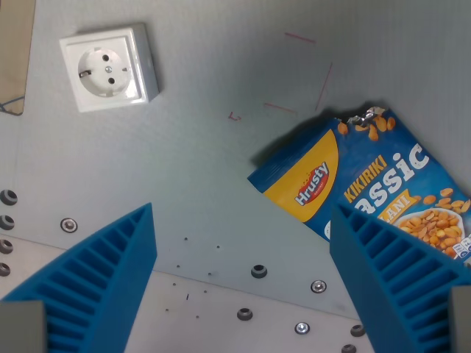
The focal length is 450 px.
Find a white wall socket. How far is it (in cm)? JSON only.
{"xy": [108, 62], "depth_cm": 37.4}
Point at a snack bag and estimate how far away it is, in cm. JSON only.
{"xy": [363, 162], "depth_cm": 42.0}
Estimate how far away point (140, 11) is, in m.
0.39
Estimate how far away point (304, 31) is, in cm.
39.9
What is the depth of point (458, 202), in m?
0.44
